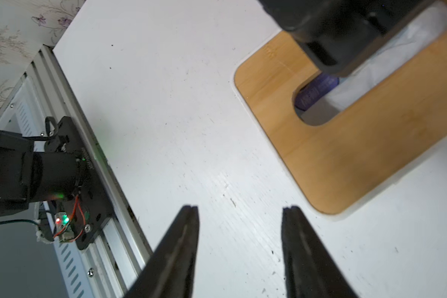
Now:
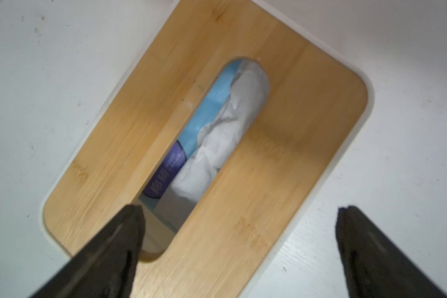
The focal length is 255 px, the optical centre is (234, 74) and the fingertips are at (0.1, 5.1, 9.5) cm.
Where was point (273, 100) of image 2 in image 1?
out of view
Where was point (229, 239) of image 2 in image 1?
[394, 125]
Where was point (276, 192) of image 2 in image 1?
out of view
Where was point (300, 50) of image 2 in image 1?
out of view
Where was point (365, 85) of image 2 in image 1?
out of view
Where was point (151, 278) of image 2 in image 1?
[313, 137]
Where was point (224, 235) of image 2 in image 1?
[389, 121]
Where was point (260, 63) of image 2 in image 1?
out of view
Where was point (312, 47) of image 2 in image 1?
out of view
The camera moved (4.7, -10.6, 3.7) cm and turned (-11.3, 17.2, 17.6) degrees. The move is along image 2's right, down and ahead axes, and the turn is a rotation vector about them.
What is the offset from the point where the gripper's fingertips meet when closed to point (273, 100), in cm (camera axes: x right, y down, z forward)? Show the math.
Same point in image 1: out of view, so can't triangulate
Depth by eye ~ 13.6 cm
Right of the camera = (x - centre x) * depth / focal length = (273 - 234) * 13.6 / 255 = 2.1 cm
Down from the camera = (y - centre y) * depth / focal length = (100 - 74) * 13.6 / 255 = 1.4 cm
Offset = (right, down, depth) - fingertips = (2.1, 1.4, 13.6) - (0.1, 5.1, 9.5) = (2.0, -3.7, 4.1) cm
Between the fingers? no
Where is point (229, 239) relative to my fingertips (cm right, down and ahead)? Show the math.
Same point in image 1: (394, 125)
Lens distortion: small
Corrected for the turn = (394, 125) rotated by (11.3, -17.2, -17.6) degrees = (302, 38)
Disparity in y = 38 - 239 = -201 px
Pixels from centre = 38 - 74 = -36 px
Depth = (focal length * move down - pixels from centre * move ahead) / disparity = (255 * (-10.6) - (-36) * 3.7) / (-201) = (-2703 - (-133.2)) / (-201) = -2569.8 / (-201) = 12.8 cm
Right of the camera ~ -0.3 cm
Down from the camera ~ 7.7 cm
Offset = (right, down, depth) - fingertips = (-0.3, 7.7, 12.8) - (0.1, 5.1, 9.5) = (-0.4, 2.6, 3.3) cm
Between the fingers? no
